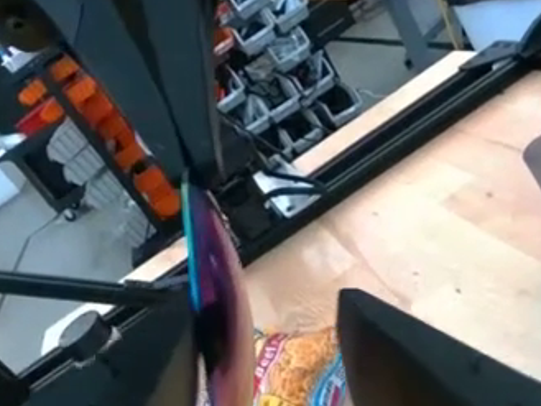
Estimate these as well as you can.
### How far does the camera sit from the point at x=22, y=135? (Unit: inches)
~155.4 inches

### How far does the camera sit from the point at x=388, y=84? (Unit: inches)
~122.4 inches

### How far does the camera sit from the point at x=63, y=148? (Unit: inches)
~99.8 inches

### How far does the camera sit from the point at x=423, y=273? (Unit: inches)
~18.1 inches

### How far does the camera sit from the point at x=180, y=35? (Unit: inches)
~4.1 inches

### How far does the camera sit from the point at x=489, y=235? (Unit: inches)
~17.9 inches

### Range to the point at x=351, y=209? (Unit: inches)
~23.7 inches

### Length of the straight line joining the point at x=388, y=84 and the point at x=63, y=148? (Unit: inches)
~71.7 inches

